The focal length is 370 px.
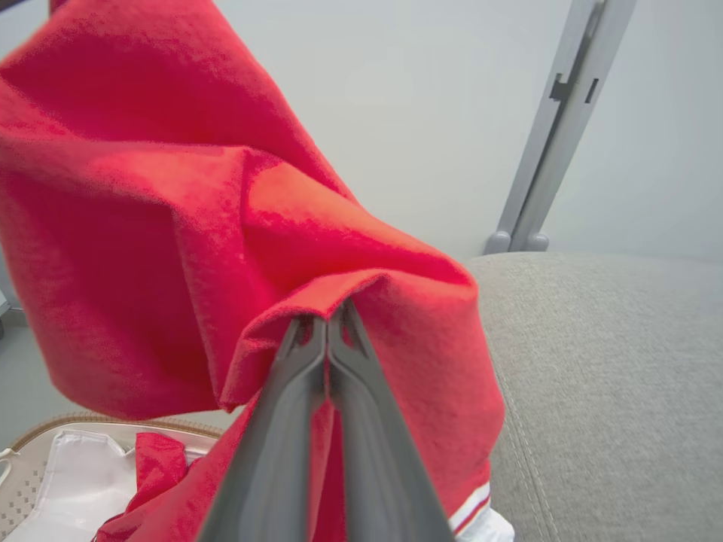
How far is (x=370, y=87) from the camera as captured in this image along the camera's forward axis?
567 millimetres

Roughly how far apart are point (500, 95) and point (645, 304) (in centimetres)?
37.6

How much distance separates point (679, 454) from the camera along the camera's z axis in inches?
9.25

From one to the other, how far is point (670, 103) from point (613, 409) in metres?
0.560

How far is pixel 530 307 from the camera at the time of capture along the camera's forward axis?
0.356 m

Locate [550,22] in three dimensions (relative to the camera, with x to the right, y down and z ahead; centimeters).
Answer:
(26.0, -34.3, 53.2)

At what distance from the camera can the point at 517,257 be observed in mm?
437

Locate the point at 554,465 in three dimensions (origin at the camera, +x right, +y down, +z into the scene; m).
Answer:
(0.120, 0.122, 0.243)

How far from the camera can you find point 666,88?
1.900 feet

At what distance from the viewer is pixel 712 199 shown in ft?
2.241

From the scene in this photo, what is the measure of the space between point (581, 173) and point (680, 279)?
1.033 feet

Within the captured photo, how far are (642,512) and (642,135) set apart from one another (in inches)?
23.73

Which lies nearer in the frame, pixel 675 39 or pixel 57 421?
pixel 57 421

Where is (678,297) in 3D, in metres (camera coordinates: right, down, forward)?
(0.288, 0.024, 0.364)

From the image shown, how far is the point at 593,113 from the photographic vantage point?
601 millimetres

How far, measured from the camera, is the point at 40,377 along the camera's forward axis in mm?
591

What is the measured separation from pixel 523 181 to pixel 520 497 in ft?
1.791

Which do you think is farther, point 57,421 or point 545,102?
point 545,102

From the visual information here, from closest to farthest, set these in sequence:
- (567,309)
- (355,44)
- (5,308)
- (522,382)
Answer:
(522,382), (567,309), (355,44), (5,308)

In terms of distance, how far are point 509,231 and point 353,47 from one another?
41.8 centimetres

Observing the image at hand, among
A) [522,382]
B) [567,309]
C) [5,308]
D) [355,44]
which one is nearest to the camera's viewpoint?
[522,382]

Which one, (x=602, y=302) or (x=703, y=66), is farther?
(x=703, y=66)

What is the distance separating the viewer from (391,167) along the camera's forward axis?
640mm
